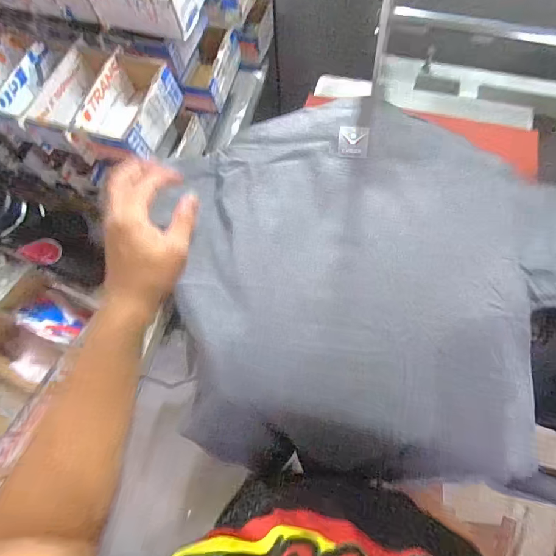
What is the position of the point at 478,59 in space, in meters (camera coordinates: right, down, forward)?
(0.458, -0.499, 0.781)

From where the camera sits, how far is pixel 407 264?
48.0 centimetres

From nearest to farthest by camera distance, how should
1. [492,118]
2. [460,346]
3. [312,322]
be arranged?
[460,346] < [312,322] < [492,118]

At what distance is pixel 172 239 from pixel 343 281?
0.779ft

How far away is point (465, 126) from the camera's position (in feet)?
1.866

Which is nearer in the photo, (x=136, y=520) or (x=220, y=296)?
(x=220, y=296)

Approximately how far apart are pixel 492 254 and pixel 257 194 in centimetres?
34.9

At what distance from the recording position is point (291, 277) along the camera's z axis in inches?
20.60

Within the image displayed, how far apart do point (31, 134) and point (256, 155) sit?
349mm

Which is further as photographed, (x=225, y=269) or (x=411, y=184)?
(x=225, y=269)

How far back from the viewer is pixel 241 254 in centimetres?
56.7

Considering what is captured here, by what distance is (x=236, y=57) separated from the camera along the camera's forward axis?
74.9cm

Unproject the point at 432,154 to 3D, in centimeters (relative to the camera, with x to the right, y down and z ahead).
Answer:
(21.6, -17.3, 49.1)

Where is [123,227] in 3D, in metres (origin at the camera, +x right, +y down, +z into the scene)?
(-0.138, -0.047, 0.353)

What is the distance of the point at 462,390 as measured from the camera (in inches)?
17.94

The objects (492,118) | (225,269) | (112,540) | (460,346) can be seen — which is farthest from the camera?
(112,540)

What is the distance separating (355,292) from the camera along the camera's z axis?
19.67 inches

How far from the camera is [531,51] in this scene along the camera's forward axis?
2.364 ft

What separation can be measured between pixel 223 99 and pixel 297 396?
57.1 cm

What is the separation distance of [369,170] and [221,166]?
243mm

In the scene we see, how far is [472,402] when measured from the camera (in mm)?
456

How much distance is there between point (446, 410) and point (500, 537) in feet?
3.598

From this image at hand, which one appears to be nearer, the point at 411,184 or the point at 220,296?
the point at 411,184
